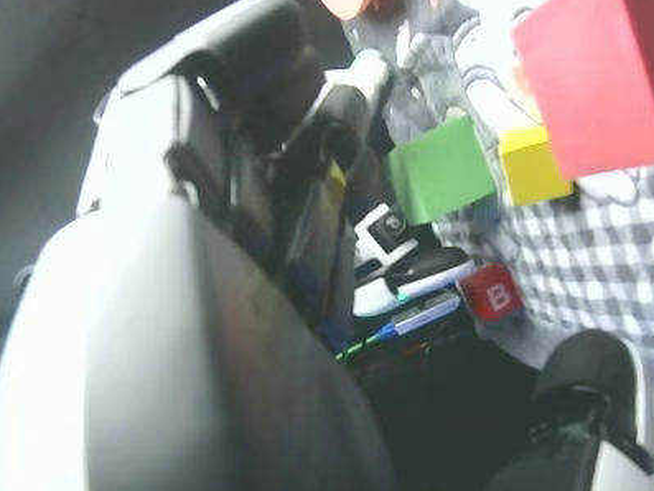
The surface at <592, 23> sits 16 centimeters from the camera.
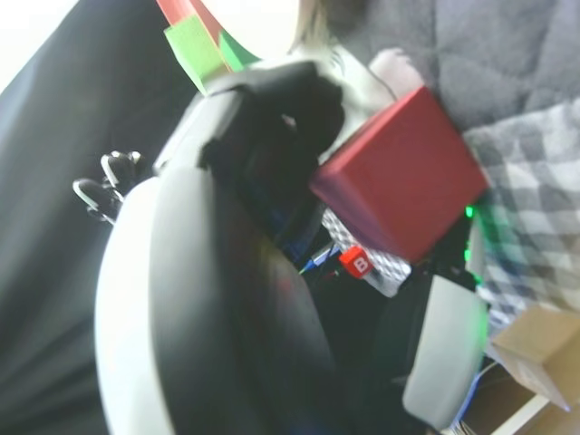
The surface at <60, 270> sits 56 centimeters from the camera.
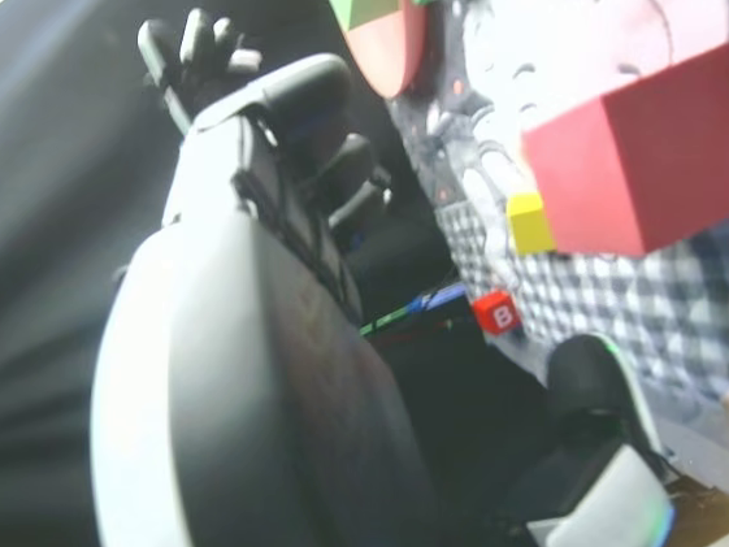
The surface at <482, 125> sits 33 centimeters from the camera.
